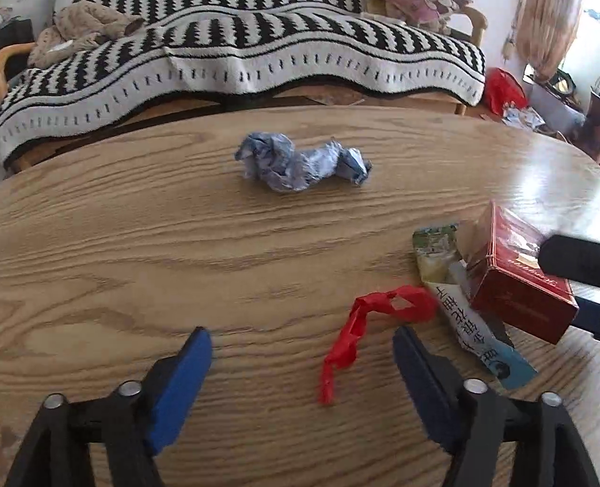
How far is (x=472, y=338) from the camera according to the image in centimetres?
11.5

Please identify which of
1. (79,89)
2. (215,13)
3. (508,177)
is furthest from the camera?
(215,13)

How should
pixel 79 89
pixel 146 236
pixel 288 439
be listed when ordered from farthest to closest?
1. pixel 79 89
2. pixel 146 236
3. pixel 288 439

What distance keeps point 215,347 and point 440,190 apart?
190 mm

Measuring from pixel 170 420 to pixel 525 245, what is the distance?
185 millimetres

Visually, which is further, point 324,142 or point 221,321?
point 324,142

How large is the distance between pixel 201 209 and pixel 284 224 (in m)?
0.055

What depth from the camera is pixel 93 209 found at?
0.177 meters

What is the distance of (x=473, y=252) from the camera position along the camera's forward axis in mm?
134

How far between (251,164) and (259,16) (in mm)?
747

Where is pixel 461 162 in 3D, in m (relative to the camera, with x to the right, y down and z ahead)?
(0.152, -0.078, 0.238)

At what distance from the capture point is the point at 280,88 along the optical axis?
68.5cm

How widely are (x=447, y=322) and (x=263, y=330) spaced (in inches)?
3.68

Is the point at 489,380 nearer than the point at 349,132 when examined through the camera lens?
Yes

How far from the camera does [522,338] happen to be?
12.6cm

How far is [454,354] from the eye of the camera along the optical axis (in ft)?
0.401

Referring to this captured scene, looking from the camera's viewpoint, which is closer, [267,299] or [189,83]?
[267,299]

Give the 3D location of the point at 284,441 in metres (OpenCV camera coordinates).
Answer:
(-0.006, 0.080, 0.097)

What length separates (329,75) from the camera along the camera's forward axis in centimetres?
69.7

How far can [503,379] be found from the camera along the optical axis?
0.335 feet

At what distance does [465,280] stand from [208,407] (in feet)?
0.439

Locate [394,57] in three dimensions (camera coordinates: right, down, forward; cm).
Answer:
(26.9, -53.9, 68.1)

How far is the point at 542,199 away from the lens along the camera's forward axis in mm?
219
